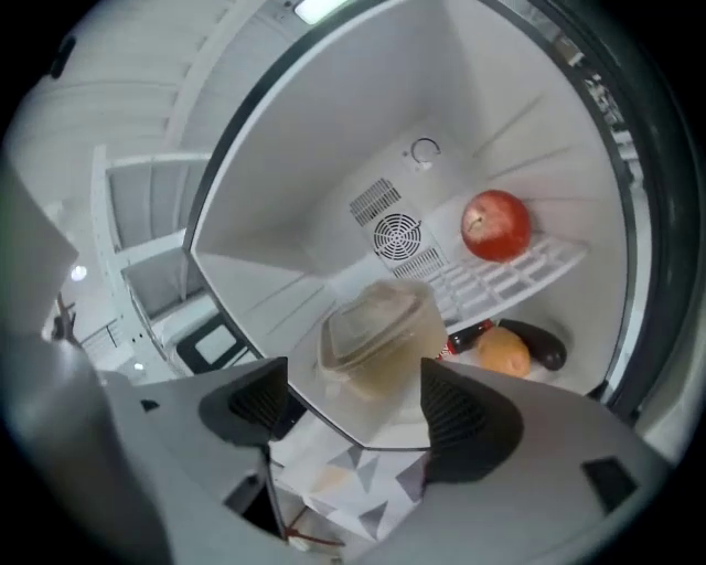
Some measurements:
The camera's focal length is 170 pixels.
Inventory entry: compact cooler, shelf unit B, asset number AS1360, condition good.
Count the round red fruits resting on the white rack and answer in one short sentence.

There is one round red fruit on the rack.

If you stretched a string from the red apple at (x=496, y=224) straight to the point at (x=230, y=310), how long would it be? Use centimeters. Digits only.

31.7

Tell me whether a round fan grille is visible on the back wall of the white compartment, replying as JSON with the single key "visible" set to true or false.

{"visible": true}

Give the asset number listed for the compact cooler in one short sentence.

The asset number of the compact cooler is AS1360.

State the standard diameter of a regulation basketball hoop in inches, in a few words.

18 inches

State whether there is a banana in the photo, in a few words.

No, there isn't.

